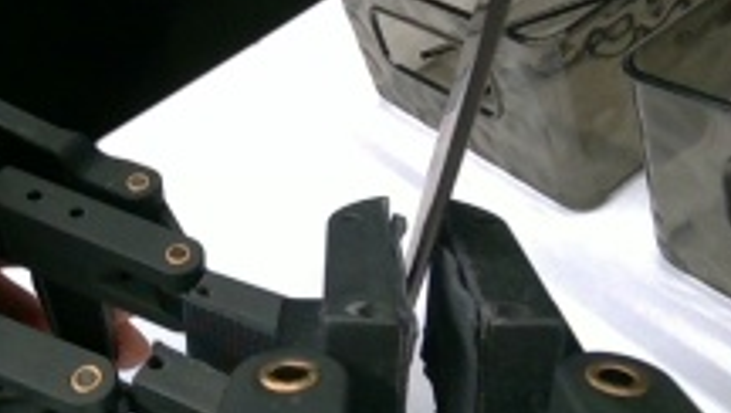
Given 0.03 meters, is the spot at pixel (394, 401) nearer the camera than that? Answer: No.
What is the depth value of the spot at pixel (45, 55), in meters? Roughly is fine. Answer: 0.65 meters.
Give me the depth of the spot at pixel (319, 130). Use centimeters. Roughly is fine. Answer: 39 centimeters.
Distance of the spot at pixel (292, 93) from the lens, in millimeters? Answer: 427 millimeters.
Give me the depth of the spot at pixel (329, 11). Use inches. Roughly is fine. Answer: 19 inches.
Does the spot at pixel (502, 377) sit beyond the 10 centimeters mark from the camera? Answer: No.
